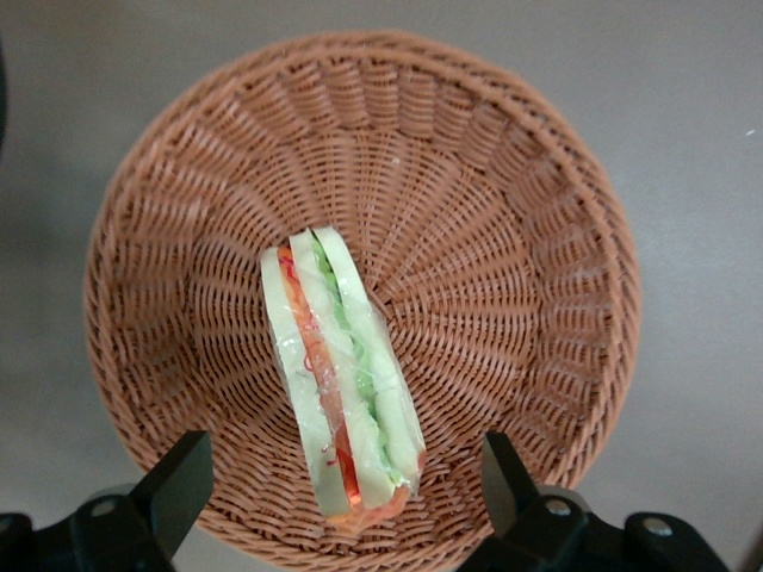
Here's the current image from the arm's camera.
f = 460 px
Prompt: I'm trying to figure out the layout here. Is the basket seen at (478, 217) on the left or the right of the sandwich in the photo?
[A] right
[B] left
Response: A

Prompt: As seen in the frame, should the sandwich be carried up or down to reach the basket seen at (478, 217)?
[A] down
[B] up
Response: B

